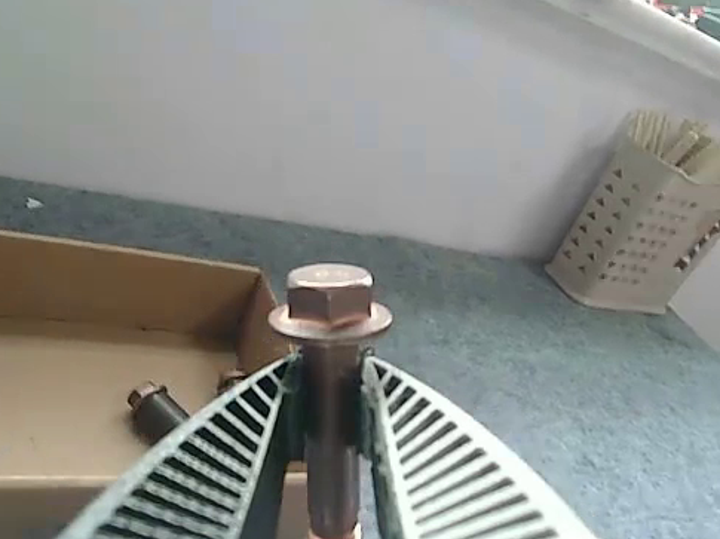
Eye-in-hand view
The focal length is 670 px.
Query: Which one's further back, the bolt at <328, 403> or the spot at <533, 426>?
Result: spot at <533, 426>
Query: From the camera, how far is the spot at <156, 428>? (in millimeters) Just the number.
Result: 312
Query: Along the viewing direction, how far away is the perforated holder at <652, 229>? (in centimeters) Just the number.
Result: 62.7
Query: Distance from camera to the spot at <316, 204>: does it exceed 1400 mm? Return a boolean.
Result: False
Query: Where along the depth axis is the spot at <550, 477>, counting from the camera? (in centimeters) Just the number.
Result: 41.7
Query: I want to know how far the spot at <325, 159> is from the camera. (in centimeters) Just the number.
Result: 53.4
